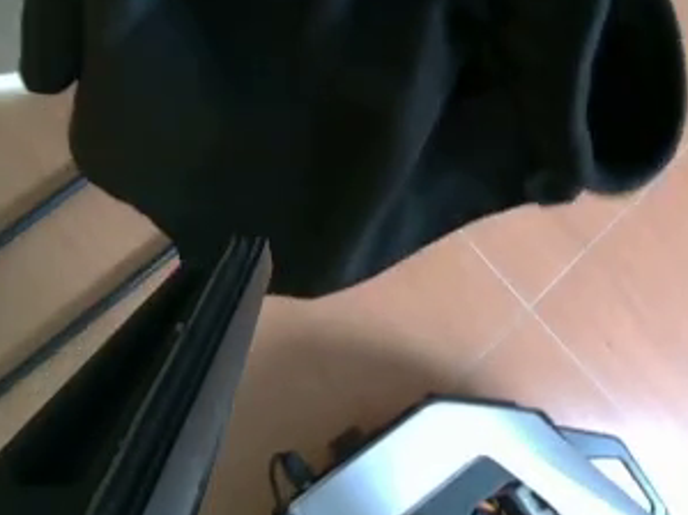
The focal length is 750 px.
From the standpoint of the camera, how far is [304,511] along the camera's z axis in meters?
0.95

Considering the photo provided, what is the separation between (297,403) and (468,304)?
321mm

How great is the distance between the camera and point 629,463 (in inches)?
44.39

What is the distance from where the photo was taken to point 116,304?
4.003 feet

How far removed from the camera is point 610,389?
125.3 centimetres

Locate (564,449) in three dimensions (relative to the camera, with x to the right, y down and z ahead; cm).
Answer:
(30.0, 26.2, 99.2)

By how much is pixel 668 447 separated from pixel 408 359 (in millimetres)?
485

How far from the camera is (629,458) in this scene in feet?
3.72

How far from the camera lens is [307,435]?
1.21 meters

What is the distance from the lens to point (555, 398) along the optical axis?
1246mm

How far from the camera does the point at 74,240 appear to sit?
1.24m

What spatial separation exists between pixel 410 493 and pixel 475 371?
1.084ft

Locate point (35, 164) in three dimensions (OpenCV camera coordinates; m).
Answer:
(-0.452, -0.138, 1.248)

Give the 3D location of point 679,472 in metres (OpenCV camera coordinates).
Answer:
(0.583, 0.376, 1.230)

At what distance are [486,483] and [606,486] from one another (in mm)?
172

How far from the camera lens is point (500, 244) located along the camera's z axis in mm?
1293

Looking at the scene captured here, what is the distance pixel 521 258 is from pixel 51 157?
75.6cm

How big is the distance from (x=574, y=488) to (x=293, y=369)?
48.0cm
